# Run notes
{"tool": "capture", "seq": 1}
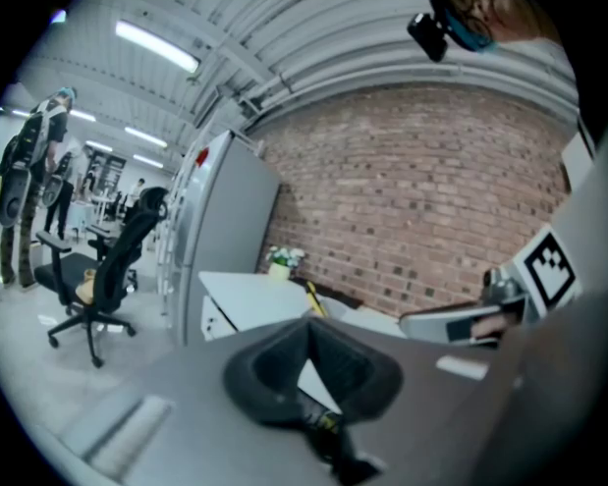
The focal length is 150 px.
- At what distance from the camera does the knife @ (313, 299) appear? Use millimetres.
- about 373 mm
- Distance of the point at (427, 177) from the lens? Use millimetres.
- about 606 mm
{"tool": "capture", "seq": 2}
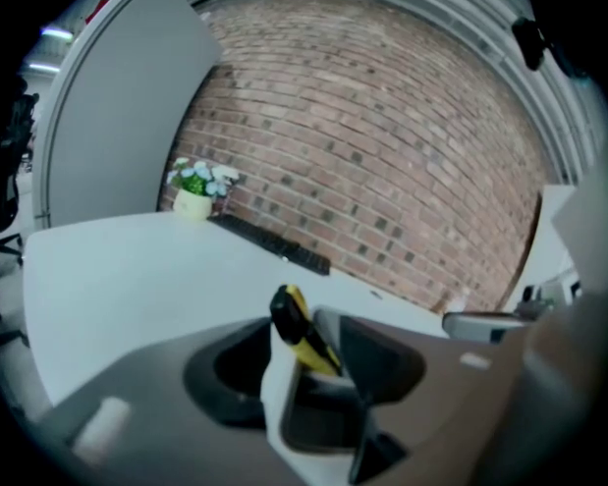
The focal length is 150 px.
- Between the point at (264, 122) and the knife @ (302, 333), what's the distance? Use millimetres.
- about 647 mm
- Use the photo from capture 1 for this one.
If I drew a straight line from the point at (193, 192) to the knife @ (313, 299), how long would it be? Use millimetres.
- about 973 mm
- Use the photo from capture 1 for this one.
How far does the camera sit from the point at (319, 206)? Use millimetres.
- about 962 mm
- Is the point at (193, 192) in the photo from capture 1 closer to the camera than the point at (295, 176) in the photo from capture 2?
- no
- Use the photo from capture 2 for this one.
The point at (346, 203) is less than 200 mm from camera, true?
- no
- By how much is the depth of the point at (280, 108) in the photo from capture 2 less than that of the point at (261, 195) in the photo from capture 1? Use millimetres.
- 593 mm
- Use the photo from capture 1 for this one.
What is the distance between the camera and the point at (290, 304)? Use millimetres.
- about 517 mm
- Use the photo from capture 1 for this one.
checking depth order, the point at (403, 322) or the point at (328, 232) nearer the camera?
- the point at (403, 322)
